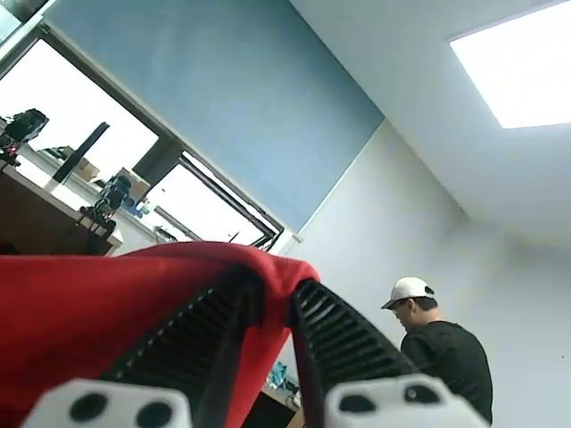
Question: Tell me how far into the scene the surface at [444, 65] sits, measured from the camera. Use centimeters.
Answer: Roughly 221.2 cm.

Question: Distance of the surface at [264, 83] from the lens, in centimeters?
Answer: It's about 246.9 cm away.

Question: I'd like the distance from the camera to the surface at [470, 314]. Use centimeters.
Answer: It's roughly 296.4 cm from the lens.

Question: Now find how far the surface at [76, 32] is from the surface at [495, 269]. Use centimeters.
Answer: Around 313.7 cm, point to point.

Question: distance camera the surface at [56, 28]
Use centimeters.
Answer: 204.4 cm.

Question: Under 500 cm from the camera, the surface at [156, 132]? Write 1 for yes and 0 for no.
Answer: 1

